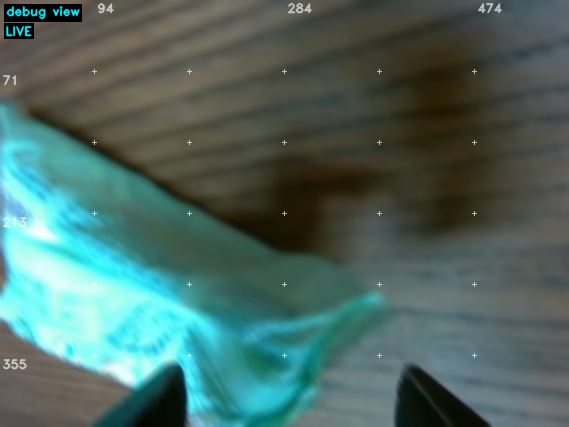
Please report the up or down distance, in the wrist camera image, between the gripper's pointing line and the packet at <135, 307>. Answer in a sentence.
Looking through the wrist camera, the vertical separation between the gripper's forward line and the packet at <135, 307> is 0.2 cm up.
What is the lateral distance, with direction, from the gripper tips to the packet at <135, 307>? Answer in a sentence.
With respect to the gripper tips, the lateral displacement of the packet at <135, 307> is 4.3 cm left.
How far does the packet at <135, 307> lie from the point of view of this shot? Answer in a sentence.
The packet at <135, 307> is at a depth of 12.0 cm.
